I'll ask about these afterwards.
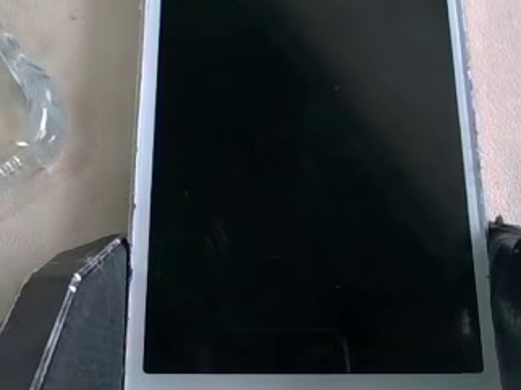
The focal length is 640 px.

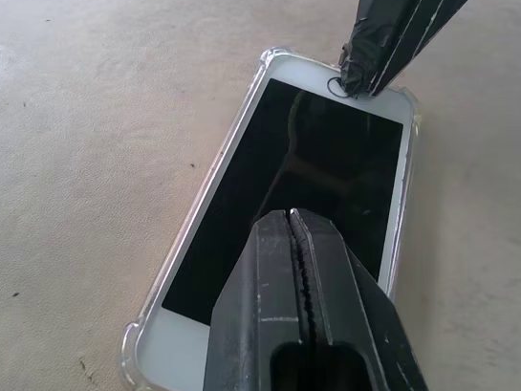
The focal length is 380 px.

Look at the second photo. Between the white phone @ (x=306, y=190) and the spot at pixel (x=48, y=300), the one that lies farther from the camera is the white phone @ (x=306, y=190).
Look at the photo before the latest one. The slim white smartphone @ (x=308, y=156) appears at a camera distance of 10.5 cm.
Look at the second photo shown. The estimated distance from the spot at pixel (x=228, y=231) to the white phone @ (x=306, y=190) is 2.9 cm.
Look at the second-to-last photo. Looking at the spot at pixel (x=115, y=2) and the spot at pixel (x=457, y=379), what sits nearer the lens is the spot at pixel (x=457, y=379).
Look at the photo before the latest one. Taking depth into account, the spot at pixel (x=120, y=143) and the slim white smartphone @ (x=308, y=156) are 3.3 cm apart.
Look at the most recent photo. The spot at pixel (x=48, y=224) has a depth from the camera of 10.5 cm.
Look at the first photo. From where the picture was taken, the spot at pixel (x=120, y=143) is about 11.1 cm away.
